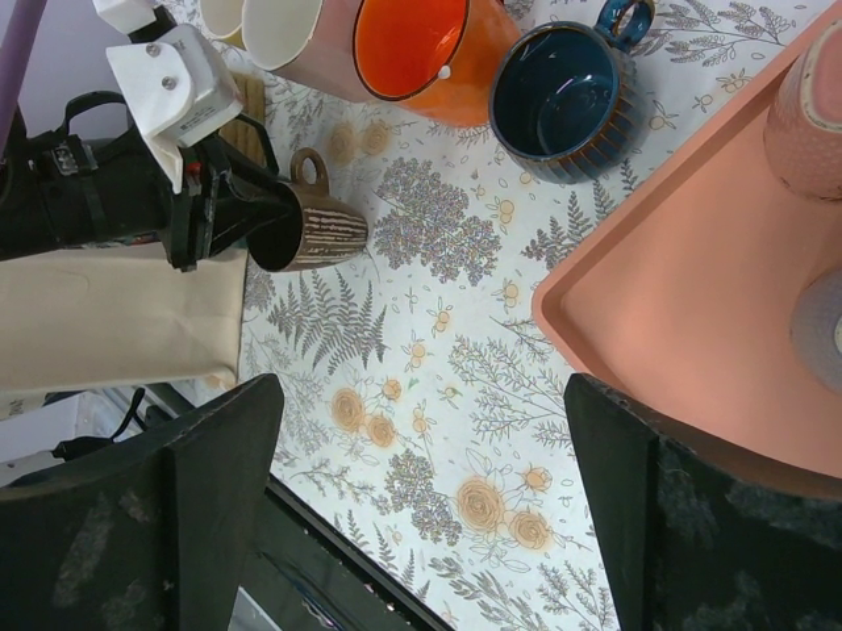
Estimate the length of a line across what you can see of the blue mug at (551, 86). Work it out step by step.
Actual span ≈ 8.2 cm
Endpoints: (495, 82), (641, 94)
Apparent span = √((641 - 495)² + (94 - 82)²) = 146 px
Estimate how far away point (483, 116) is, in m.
0.358
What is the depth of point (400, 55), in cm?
36.1
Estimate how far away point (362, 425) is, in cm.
45.6
